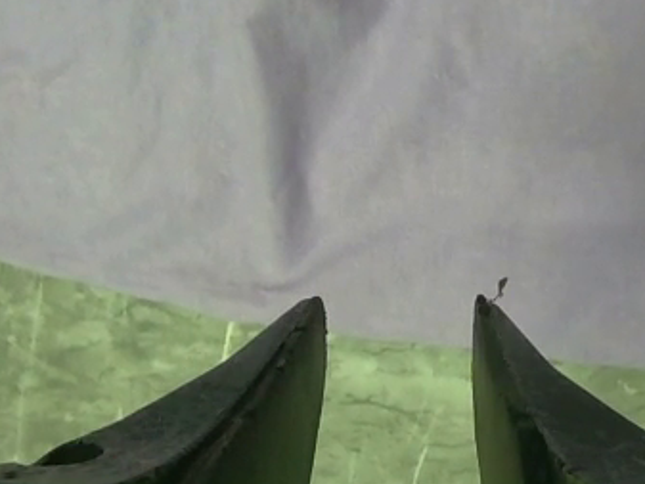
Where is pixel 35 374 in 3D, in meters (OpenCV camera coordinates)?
(-0.110, 0.051, 0.309)

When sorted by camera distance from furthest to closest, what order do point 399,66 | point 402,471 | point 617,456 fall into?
1. point 402,471
2. point 399,66
3. point 617,456

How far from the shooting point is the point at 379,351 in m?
0.241

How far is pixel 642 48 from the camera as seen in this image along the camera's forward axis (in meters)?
0.178

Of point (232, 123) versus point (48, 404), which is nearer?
point (232, 123)

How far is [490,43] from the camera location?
7.60 inches

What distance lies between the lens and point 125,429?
0.293 ft

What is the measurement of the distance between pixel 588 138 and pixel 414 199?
0.053m

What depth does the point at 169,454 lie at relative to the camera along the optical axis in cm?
7.8

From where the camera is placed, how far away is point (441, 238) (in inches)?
8.60

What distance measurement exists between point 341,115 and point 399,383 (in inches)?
3.45

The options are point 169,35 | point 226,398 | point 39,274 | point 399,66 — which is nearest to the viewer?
point 226,398

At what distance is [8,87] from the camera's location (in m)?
0.264

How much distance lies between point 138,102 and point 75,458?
0.598 feet

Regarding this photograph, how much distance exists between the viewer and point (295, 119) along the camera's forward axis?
22.3cm

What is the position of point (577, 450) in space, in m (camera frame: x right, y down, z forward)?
(0.026, 0.021, 0.074)

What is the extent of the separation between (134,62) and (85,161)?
42 mm

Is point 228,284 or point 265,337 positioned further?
point 228,284

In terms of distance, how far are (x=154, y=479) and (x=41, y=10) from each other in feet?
0.710

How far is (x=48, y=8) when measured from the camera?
24.6 centimetres

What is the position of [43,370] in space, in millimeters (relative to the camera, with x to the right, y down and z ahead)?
(-107, 49, 307)

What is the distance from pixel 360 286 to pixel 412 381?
35 millimetres

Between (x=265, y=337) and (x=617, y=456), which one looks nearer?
(x=617, y=456)
